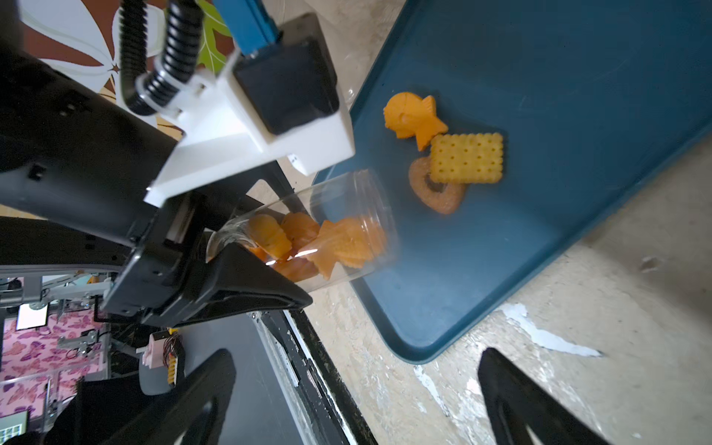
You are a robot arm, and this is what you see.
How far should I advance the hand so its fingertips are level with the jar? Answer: 0.081 metres
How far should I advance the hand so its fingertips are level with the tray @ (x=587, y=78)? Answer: 0.107 metres
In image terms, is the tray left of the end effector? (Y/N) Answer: N
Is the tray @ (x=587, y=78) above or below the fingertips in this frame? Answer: above
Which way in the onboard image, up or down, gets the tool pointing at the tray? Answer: up
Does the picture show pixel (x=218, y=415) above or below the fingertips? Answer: below
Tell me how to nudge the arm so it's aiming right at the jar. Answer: left by 0.022 metres, then up by 0.006 metres
